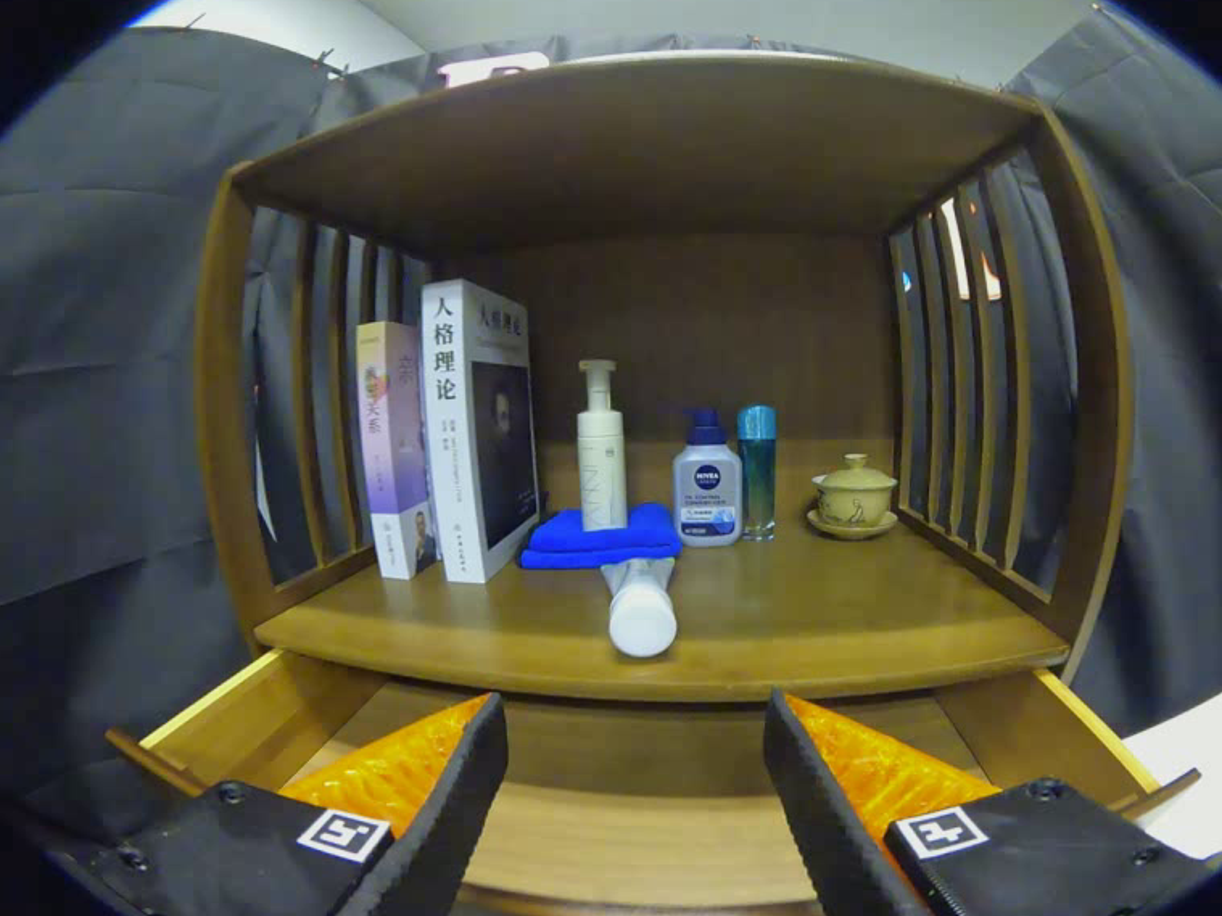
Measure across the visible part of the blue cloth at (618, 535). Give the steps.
True span ≈ 12.3 cm
Edges: (528, 542), (673, 531)
Span in the image = √((673 - 528)² + (542 - 531)²) = 145 px
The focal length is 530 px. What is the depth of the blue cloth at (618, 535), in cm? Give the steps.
Depth = focal length × true span / span in the image = 530 × 12.3 / 145 = 45.0 cm
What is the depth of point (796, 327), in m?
0.533
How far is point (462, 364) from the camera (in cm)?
36.7
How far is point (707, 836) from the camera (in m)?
0.255
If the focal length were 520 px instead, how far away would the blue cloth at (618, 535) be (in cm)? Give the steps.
Depth = focal length × true span / span in the image = 520 × 12.3 / 145 = 44.1 cm
